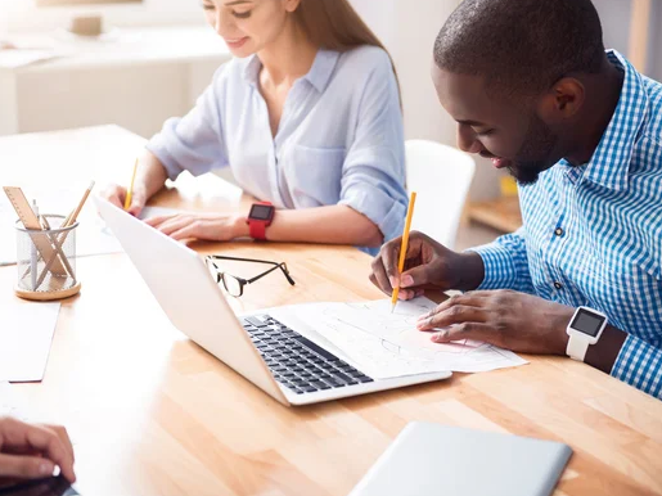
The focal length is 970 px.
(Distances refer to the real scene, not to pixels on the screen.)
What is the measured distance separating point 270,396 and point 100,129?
1.54 meters

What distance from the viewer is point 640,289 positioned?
1.35 m

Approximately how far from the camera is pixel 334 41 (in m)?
2.00

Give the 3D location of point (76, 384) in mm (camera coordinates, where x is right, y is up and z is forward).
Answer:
(-311, -167, 1188)

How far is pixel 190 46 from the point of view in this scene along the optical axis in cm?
346

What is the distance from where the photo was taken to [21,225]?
1.47 metres

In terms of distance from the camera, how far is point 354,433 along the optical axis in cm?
107

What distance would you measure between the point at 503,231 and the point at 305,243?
2302 mm

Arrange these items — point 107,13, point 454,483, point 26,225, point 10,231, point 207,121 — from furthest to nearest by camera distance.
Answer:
point 107,13 > point 207,121 > point 10,231 > point 26,225 > point 454,483

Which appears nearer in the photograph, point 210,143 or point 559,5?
point 559,5

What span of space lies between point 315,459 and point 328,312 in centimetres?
41

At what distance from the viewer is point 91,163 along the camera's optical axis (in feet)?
7.20

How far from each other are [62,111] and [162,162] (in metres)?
1.80

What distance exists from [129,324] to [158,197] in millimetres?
696

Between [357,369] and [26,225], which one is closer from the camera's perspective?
[357,369]

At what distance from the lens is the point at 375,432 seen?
107cm

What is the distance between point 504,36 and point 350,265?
0.53 m

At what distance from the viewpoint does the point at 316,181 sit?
6.51 ft

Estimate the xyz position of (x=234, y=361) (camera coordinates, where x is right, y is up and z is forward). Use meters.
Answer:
(-0.12, -0.14, 1.20)

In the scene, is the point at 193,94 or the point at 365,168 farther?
the point at 193,94

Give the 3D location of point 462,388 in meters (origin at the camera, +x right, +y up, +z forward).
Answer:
(0.16, -0.17, 1.18)

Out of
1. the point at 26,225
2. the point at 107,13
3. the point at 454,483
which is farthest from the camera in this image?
the point at 107,13

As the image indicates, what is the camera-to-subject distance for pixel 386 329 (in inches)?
53.1
